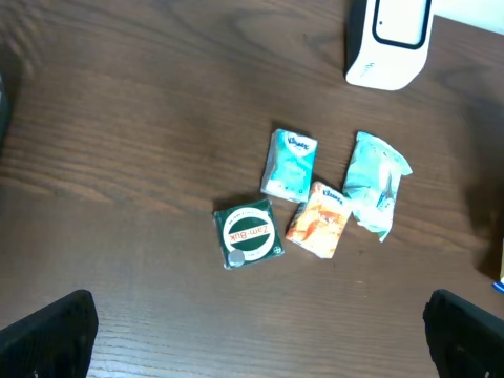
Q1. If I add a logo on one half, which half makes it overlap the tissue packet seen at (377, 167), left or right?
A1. Right

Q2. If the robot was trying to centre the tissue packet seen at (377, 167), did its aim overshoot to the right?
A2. No

